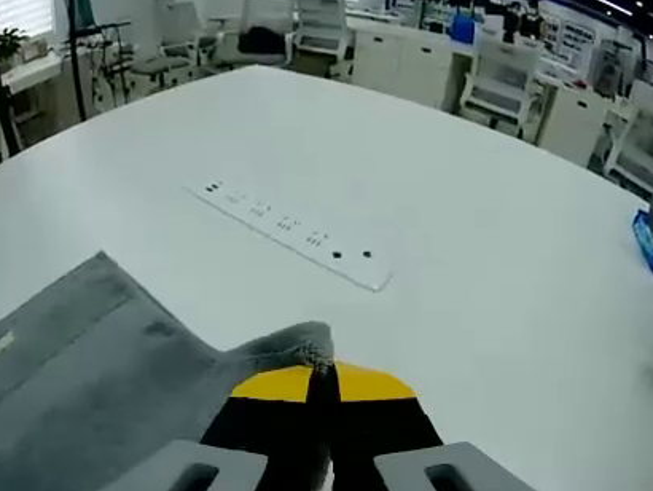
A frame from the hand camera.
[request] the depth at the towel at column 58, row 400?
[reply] 19.8cm
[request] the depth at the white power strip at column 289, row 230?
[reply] 39.3cm
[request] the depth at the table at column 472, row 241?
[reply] 40.4cm
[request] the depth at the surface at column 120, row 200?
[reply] 40.6cm
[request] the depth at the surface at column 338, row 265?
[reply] 35.8cm
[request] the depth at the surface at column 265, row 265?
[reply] 34.9cm
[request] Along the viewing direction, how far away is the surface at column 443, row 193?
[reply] 48.2cm
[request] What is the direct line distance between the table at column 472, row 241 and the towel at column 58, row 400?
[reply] 48.4cm
